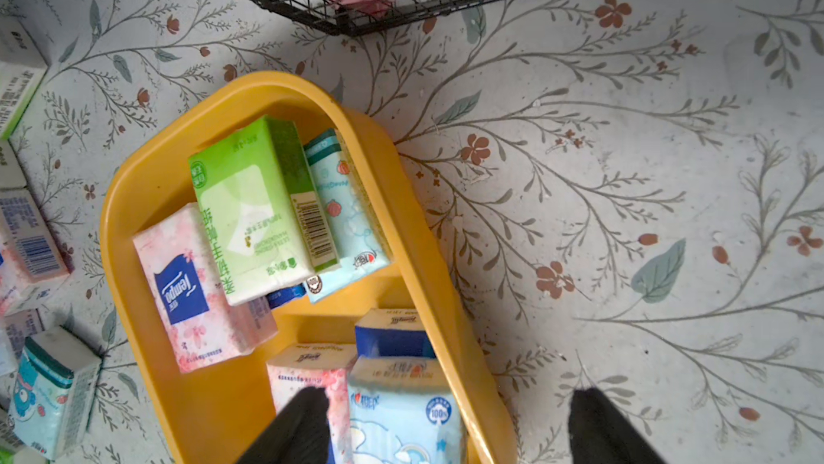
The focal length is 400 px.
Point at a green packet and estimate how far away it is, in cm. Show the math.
Location: (260, 207)
Opposite edges: (234, 132), (286, 287)
Size in the image = √((286 - 234)² + (287 - 132)²) = 163 px
Physical size ≈ 7.3 cm
Depth = focal length · physical size / size in the image = 400 · 7.3 / 163 = 17.9 cm
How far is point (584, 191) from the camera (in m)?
0.206
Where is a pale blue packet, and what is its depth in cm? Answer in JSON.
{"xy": [358, 239], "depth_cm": 21.1}
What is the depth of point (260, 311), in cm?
21.6
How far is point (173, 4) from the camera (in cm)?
27.5
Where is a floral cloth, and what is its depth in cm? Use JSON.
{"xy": [720, 150], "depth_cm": 18.7}
